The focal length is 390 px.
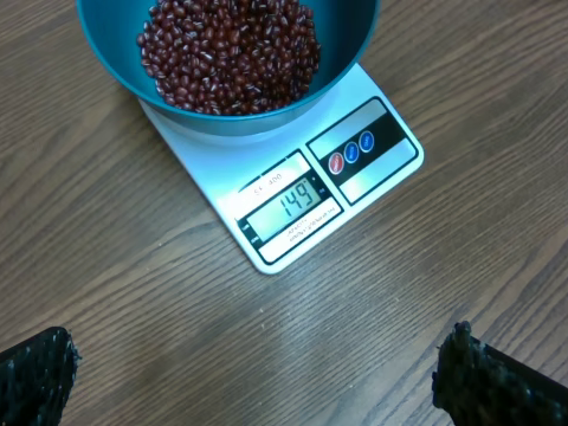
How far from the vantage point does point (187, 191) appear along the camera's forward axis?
28.7 cm

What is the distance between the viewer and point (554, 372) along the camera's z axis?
0.280m

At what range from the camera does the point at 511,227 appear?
0.300 metres

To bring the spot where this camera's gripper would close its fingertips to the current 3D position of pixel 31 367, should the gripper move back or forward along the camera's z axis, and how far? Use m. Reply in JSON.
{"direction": "back", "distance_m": 0.020}

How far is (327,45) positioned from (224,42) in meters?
0.072

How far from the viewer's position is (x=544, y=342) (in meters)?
0.283

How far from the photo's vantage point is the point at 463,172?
1.006 feet

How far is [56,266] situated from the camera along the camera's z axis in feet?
0.876

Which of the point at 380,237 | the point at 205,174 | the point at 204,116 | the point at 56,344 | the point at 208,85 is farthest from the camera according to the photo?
the point at 380,237

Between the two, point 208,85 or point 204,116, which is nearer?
point 204,116

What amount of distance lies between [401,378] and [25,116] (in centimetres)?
34.3

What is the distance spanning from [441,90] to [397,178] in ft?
0.308

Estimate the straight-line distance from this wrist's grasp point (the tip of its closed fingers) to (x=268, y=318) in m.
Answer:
0.182

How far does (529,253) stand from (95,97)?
356 millimetres

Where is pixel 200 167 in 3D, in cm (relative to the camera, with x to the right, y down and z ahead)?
(-5.9, -3.2, 26.9)

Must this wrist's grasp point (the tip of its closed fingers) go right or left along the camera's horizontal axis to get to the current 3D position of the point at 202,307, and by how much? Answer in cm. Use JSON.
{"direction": "left", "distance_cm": 5.2}

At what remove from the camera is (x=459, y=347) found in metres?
0.090

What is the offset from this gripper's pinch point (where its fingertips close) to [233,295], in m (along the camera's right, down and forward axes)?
(-0.030, 0.025, 0.178)

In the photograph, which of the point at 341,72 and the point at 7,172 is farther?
the point at 7,172

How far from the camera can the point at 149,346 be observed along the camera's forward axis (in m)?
0.261

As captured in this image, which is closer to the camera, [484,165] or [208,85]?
[208,85]

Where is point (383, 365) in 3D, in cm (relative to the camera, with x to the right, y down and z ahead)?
(7.0, 10.7, 27.2)

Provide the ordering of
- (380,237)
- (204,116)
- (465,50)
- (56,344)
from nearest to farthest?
(56,344) < (204,116) < (380,237) < (465,50)

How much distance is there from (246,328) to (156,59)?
0.634 ft

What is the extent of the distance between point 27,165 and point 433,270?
31.5 centimetres

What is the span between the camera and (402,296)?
0.283m

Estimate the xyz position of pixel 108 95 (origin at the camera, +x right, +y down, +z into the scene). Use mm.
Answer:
(-140, -94, 298)
